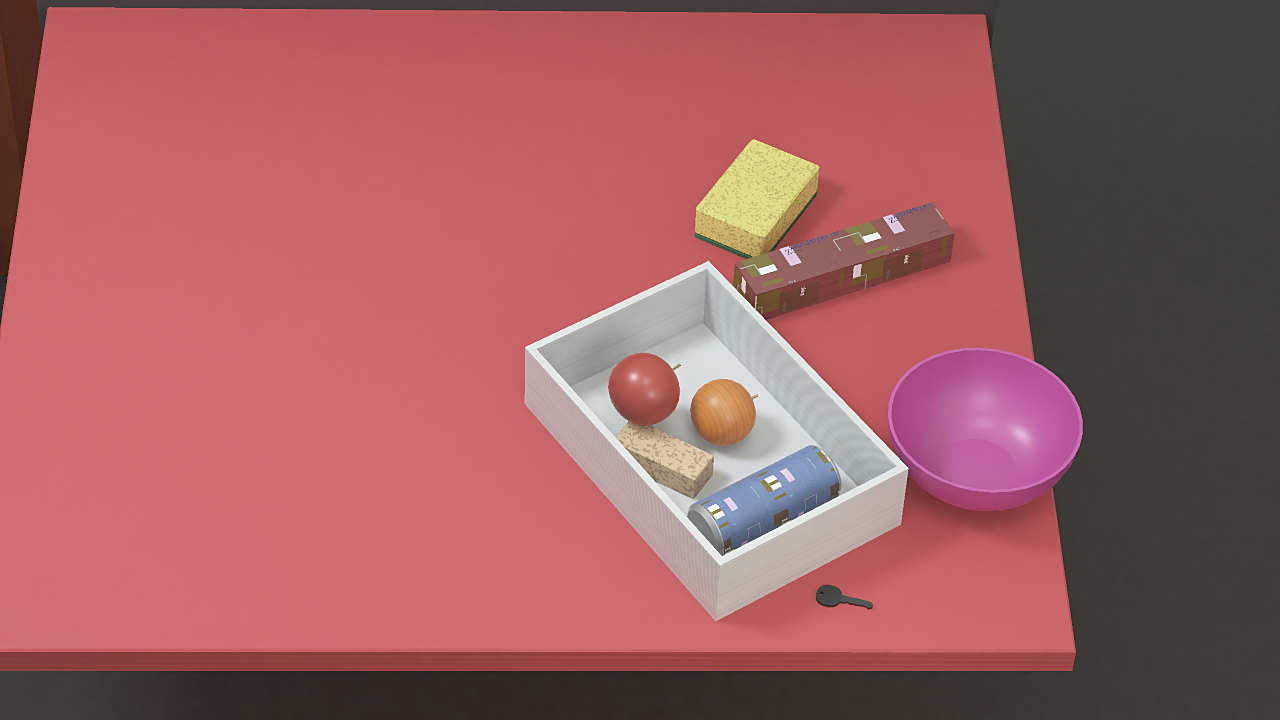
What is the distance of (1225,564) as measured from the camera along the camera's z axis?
148.38 inches

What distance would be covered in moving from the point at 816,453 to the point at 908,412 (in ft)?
0.371

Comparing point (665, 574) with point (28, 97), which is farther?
point (28, 97)

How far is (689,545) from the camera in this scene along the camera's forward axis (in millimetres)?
2856

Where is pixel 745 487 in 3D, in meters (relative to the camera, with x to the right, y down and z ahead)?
(0.091, 0.110, 2.905)

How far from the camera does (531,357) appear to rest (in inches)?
117.41

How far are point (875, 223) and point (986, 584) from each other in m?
0.413

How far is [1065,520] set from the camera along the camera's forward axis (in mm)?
3806

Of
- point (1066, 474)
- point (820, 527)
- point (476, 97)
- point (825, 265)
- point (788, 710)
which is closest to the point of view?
point (820, 527)

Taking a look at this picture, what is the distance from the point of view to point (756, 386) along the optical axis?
3.059 metres

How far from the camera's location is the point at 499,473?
298.1cm

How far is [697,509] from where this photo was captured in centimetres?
289.2

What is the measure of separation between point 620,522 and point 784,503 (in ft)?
0.488

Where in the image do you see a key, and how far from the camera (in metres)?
(836,598), 2.891 metres

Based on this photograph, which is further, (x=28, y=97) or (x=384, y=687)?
(x=28, y=97)

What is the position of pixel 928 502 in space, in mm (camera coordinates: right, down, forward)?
(256, 126, 2974)

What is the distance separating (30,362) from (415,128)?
0.466 metres

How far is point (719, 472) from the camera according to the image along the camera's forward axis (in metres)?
2.986
